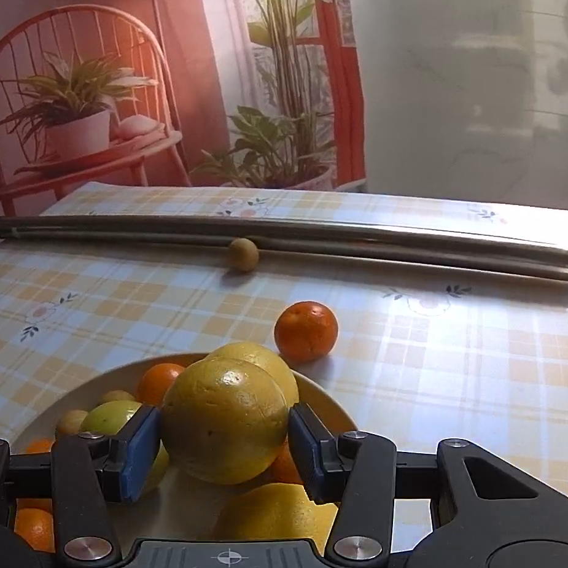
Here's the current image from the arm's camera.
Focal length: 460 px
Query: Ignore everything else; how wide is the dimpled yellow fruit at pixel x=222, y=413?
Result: roughly 3.9 cm
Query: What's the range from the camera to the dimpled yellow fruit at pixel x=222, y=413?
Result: roughly 13.3 cm
